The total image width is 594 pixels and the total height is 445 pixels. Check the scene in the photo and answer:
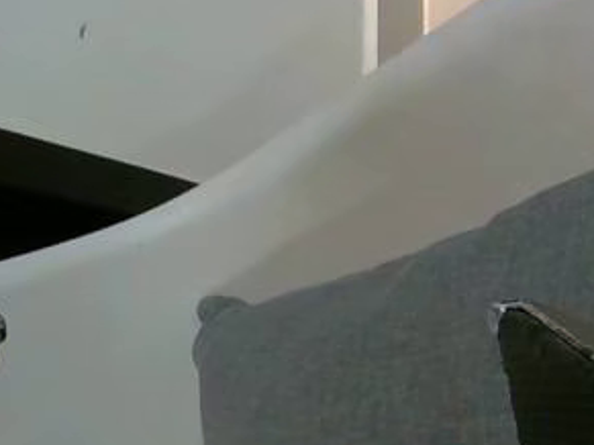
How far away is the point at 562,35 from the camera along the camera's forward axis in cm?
38.1

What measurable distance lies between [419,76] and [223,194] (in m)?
0.133

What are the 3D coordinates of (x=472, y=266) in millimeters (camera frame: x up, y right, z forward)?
(-16, 63, 317)

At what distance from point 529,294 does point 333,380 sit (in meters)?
0.093

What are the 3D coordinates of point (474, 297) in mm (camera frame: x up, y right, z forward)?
(-27, 62, 308)

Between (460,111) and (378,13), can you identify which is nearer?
(460,111)

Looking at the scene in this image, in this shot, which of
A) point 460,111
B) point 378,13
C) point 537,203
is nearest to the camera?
point 537,203

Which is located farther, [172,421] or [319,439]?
[172,421]

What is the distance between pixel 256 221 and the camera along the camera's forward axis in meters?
0.472

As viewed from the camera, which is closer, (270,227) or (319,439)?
(319,439)

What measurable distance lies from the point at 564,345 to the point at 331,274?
348 millimetres

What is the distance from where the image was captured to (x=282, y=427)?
14.17 inches

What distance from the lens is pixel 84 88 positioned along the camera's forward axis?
580 mm

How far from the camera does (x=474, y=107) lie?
40.3 centimetres

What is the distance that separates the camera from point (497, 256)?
311mm

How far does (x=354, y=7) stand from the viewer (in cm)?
86.3

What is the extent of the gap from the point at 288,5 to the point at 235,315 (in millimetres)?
444

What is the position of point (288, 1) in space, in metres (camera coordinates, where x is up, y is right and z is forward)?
(0.208, -0.011, 0.790)

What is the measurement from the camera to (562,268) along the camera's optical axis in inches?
11.36

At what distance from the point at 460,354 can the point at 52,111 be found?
36.3 cm

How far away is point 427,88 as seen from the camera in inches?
16.50

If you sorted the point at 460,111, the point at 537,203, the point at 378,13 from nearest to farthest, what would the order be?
the point at 537,203, the point at 460,111, the point at 378,13

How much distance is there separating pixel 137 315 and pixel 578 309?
0.256m
